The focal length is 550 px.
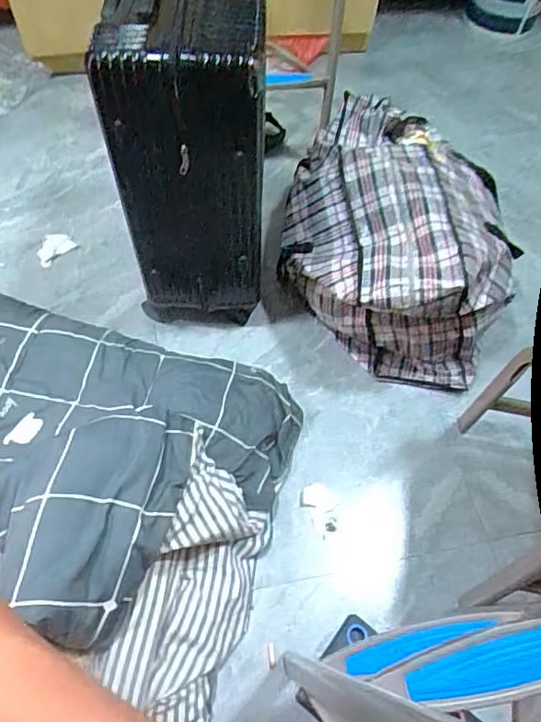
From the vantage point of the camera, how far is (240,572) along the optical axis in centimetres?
97.3

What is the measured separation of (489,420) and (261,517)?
0.540 m

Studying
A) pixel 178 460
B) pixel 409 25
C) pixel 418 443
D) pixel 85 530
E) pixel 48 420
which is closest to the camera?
pixel 85 530

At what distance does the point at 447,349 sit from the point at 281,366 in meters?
0.366

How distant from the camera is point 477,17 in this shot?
200.1 cm

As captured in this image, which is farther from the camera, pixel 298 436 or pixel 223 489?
pixel 298 436

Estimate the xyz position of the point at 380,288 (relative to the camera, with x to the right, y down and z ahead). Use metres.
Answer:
(0.201, -0.132, 1.006)

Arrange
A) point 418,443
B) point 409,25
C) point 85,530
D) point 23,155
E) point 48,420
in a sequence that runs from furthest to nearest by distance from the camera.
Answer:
point 409,25 → point 23,155 → point 418,443 → point 48,420 → point 85,530

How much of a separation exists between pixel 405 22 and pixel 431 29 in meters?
0.097

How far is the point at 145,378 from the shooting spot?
106.5 centimetres

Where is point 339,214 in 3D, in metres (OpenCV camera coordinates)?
(0.147, -0.314, 1.173)

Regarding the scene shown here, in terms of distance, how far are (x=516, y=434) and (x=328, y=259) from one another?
544 millimetres

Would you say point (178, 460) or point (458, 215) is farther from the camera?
point (458, 215)

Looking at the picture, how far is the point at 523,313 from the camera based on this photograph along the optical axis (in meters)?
1.368

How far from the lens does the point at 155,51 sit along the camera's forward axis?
774 mm

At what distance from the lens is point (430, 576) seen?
1.024 m

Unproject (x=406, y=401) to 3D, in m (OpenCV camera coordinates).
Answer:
(0.297, 0.088, 1.201)

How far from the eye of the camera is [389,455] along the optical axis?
1.154 meters

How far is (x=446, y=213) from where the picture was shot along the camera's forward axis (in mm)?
1080

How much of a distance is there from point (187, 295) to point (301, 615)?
2.261 feet

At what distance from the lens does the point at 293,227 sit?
1.258 meters

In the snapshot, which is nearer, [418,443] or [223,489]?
[223,489]

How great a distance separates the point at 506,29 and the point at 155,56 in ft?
5.666
